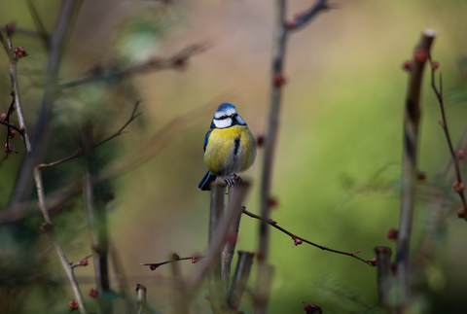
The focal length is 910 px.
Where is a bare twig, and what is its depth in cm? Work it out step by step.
Position in the image: (410, 163)
Edges: (402, 305), (423, 31)
Size in the image = sqrt((423 - 402)^2 + (305 - 31)^2) = 275 px
True size: about 29.0 cm
Depth = focal length * true size / size in the image = 910 * 29.0 / 275 = 96.0 cm
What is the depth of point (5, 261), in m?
1.177
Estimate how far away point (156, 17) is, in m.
1.265
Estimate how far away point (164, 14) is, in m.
1.272
